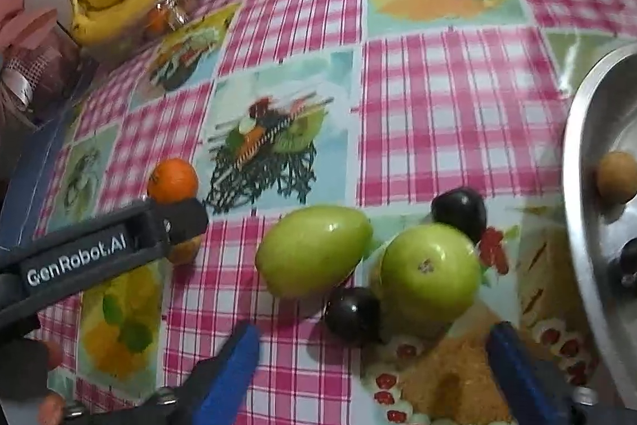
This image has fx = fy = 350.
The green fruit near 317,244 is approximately 4 cm in width.
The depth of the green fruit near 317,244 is 14 cm.
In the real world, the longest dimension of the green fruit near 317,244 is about 5 cm.
